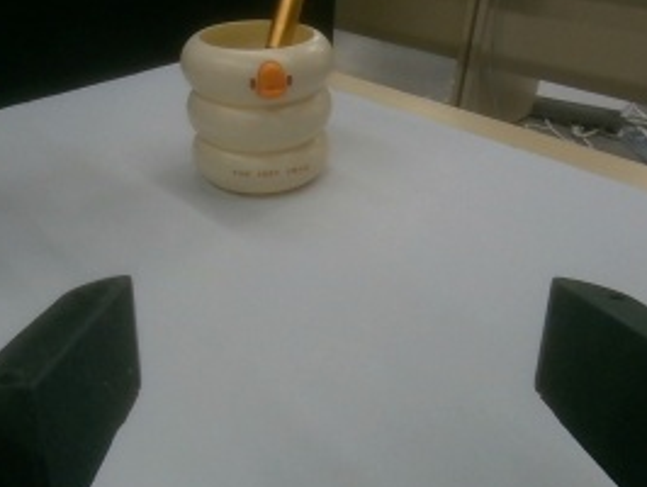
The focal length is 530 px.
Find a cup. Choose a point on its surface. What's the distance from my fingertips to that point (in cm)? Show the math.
Where the fingertips would meet: at (330, 298), depth ≈ 11.2 cm
Cup: at (259, 105), depth ≈ 33.5 cm
Forward = object depth - fingertip depth = 33.5 - 11.2 = 22.3 cm
Right of the fingertips ≈ -2.8 cm
Down from the fingertips ≈ -10.9 cm
Distance = √(forward² + right² + down²) = √(22.3² + (-2.8)² + (-10.9)²) = 25.0 cm
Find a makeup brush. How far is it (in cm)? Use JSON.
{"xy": [280, 35], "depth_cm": 36.4}
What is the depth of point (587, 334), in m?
0.085
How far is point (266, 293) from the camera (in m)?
0.294
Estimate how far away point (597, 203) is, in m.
0.369
